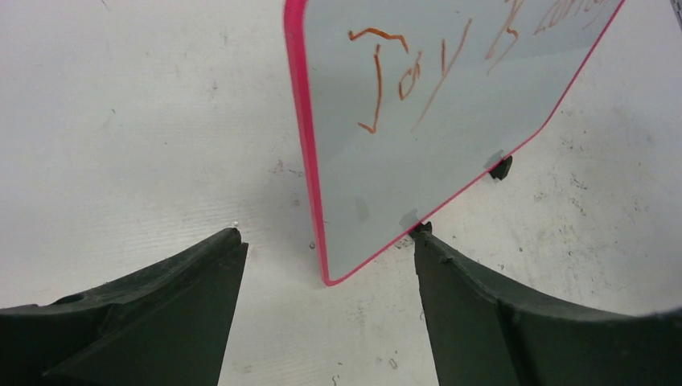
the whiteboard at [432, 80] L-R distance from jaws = 2 in right
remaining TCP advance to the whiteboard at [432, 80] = 4 in
